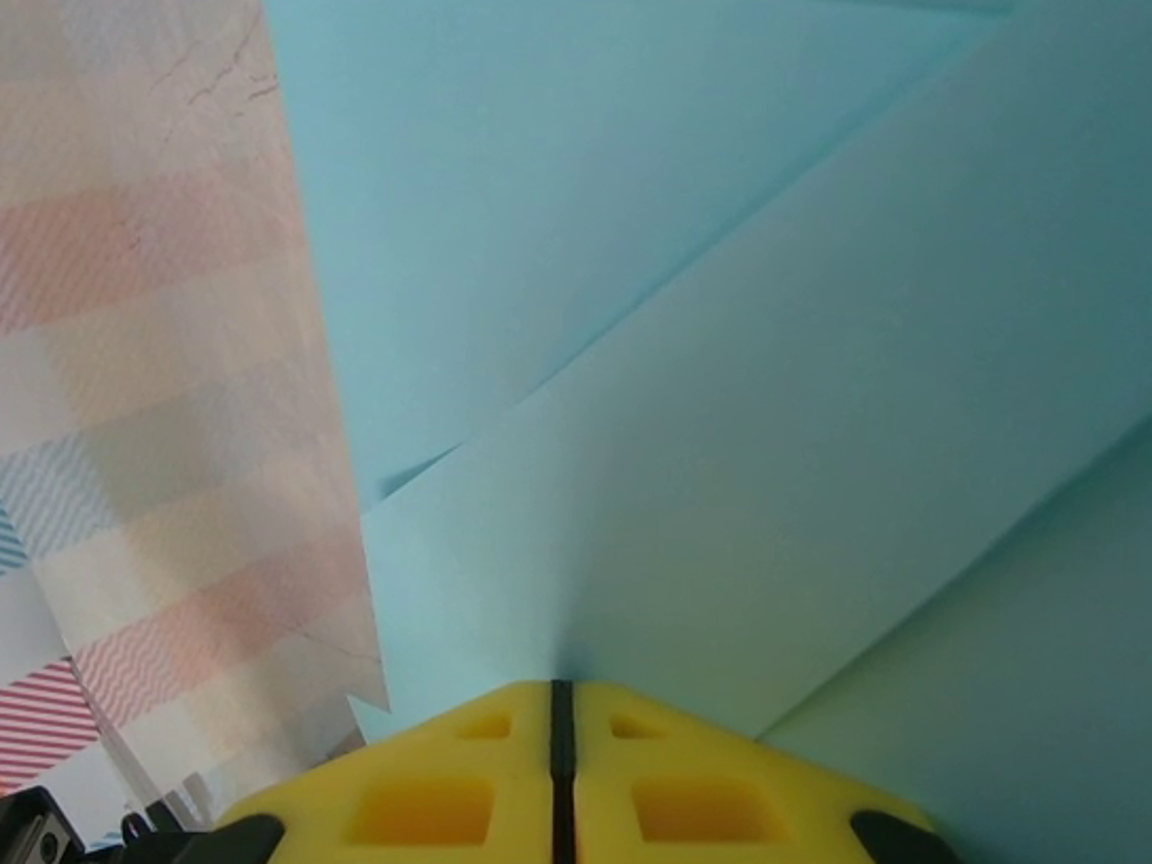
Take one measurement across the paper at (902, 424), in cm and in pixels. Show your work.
Physical span ≈ 2.4 cm
Opposite edges: (748, 225), (993, 541)
Apparent span = √((993 − 748)² + (541 − 225)²) = 400 px
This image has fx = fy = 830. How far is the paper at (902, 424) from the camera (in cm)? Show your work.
Depth = focal length × physical span ÷ apparent span = 830 × 2.4 ÷ 400 = 5.0 cm
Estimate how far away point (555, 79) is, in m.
0.060
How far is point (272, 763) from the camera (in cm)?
23.0
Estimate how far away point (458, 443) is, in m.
0.089
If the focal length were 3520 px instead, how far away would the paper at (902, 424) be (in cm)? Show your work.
Depth = focal length × physical span ÷ apparent span = 3520 × 2.4 ÷ 400 = 21.1 cm
